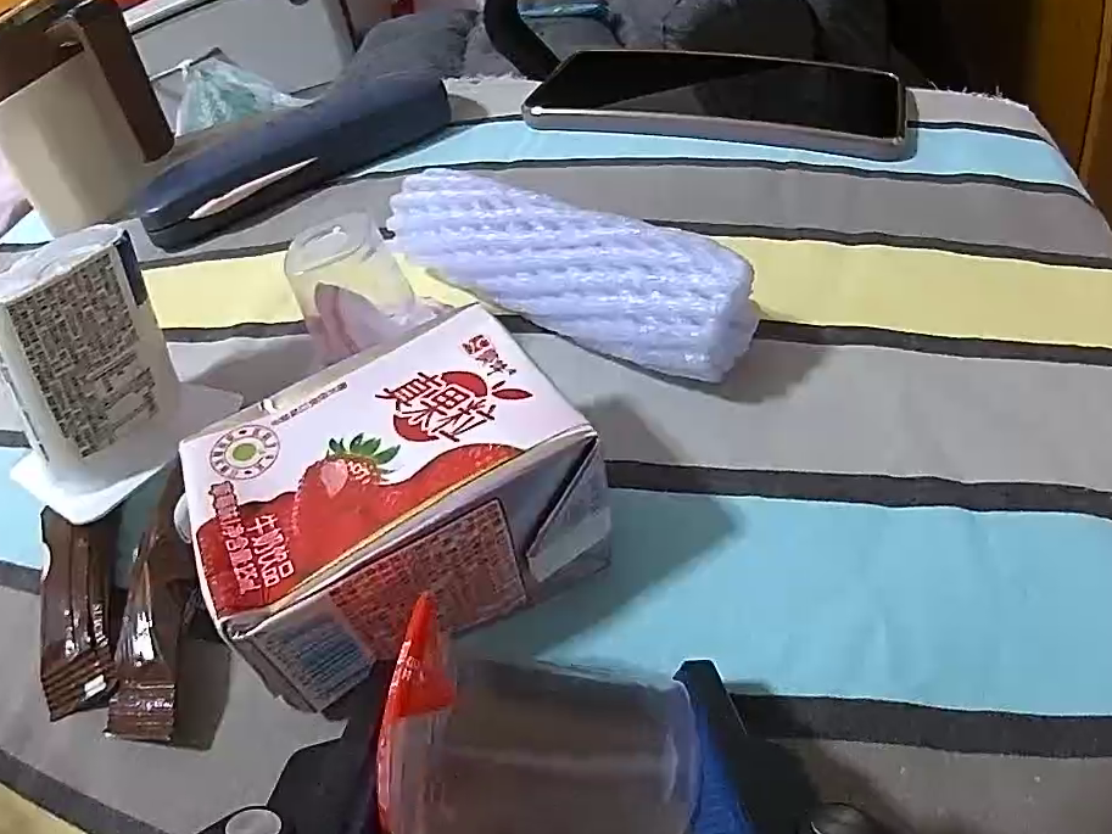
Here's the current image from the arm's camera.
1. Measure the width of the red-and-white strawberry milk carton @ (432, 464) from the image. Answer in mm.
69 mm
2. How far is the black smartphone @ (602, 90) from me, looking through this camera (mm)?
286 mm
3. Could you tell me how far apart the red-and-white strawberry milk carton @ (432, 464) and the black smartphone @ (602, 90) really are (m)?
0.238 m
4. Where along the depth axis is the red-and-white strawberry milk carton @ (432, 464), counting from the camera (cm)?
12.5 cm
